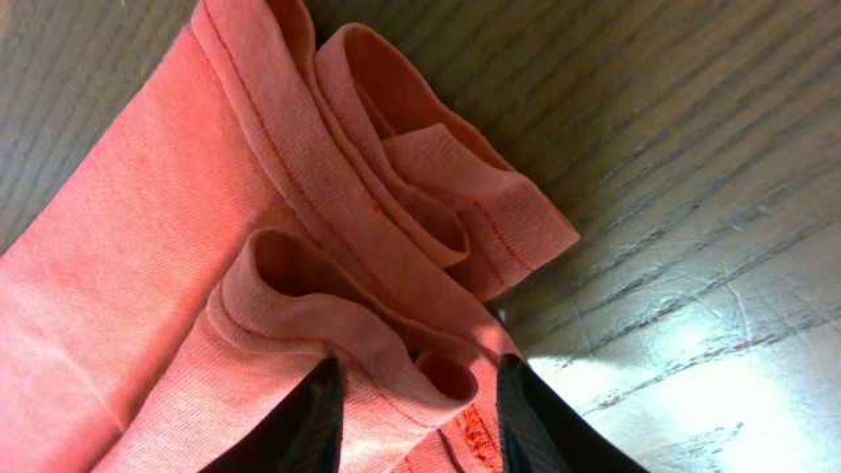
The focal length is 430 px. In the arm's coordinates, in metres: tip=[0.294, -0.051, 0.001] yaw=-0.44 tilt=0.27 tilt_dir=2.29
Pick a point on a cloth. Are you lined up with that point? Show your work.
Cloth: at (291, 138)
Going straight down, the gripper lands at: (416, 391)
Gap right in the picture ≈ -0.022 m
Gap up in the picture ≈ 0.055 m
Picture right, in the arm's axes = (cos(yaw), sin(yaw)) = (cos(-0.44), sin(-0.44)) = (0.905, -0.426)
Picture up, in the arm's axes = (-sin(yaw), cos(yaw)) = (0.426, 0.905)
Move = gap right · picture right + gap up · picture up = -0.022 · (0.905, -0.426) + 0.055 · (0.426, 0.905) = (0.004, 0.059) m
New position = tip + move = (0.294, -0.051) + (0.004, 0.059) = (0.298, 0.008) m
Distance to move = √(0.004² + 0.059²) = 0.059 m
Lined up (within 0.02 m)? 0.059 ≥ 0.02, so no
